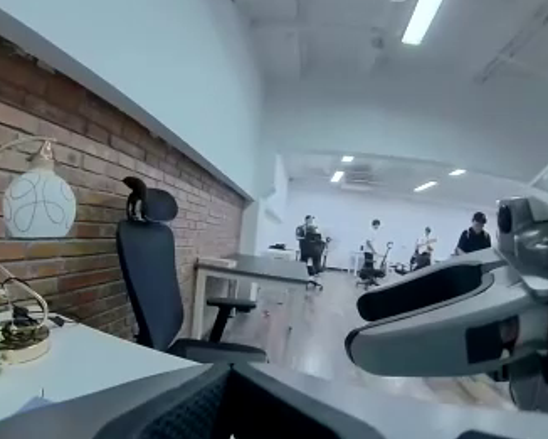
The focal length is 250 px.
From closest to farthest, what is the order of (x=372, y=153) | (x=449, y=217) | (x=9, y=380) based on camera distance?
(x=9, y=380), (x=372, y=153), (x=449, y=217)

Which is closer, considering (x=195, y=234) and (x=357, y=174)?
(x=195, y=234)

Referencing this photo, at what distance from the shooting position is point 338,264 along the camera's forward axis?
17.612 feet

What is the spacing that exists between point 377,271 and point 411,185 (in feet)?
6.421

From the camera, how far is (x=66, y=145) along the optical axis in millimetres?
623

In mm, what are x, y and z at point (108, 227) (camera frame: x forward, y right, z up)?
(845, -630, -23)

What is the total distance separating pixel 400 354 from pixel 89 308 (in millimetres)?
996

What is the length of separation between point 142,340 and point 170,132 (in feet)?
2.853

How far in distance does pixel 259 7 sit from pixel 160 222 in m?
2.288

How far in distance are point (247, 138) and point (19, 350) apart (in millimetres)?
2452

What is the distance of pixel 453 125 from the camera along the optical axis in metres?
2.973

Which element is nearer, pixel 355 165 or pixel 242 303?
pixel 242 303

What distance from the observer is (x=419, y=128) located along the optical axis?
9.896 ft

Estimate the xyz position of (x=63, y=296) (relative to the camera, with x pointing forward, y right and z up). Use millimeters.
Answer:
(621, -672, -243)

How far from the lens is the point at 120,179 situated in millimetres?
899

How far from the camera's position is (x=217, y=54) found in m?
1.494

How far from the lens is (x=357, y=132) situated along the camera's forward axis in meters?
3.078

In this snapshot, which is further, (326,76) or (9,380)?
(326,76)

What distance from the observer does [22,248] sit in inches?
19.10

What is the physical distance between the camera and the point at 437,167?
3196mm

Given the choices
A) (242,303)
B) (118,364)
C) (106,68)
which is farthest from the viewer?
(242,303)

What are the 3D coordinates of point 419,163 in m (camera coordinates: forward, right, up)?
(3.134, 1.869, 0.722)

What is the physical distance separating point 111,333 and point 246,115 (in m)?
2.145
